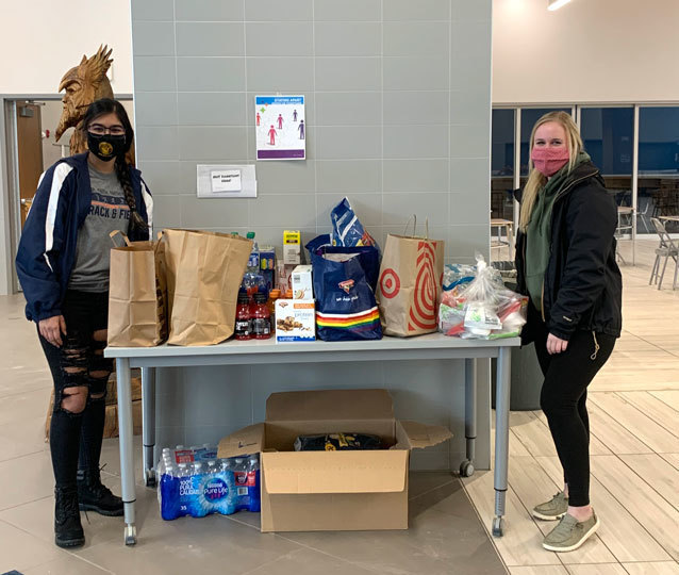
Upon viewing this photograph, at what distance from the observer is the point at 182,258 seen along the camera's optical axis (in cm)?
257

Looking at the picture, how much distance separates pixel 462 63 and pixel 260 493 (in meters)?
1.92

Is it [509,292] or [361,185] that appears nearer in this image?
[509,292]

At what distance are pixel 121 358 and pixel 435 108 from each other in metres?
1.63

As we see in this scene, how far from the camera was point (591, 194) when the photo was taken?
2467mm

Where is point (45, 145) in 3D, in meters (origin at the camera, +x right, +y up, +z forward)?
(-3.58, 1.73, 9.18)

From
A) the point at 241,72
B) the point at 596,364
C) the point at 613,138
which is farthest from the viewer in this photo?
the point at 613,138

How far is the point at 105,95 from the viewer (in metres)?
3.77

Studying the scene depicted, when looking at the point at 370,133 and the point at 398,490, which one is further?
the point at 370,133

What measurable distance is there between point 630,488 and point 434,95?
183 cm

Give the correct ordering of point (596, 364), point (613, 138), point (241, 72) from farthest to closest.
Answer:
point (613, 138)
point (241, 72)
point (596, 364)

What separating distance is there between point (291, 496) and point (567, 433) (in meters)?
1.01

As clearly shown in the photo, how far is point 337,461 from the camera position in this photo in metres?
2.63

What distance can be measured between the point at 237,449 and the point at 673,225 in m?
12.9

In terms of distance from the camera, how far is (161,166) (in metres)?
3.13

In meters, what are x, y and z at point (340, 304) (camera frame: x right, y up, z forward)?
(0.00, -0.06, 2.62)

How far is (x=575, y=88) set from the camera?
11.7 meters

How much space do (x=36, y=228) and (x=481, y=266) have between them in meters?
1.52

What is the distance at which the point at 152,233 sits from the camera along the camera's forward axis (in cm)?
313

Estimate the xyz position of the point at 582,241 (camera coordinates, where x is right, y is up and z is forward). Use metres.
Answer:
(0.79, 0.15, 2.45)

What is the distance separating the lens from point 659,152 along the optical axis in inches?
534

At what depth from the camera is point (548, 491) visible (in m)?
3.12

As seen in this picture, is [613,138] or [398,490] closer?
[398,490]
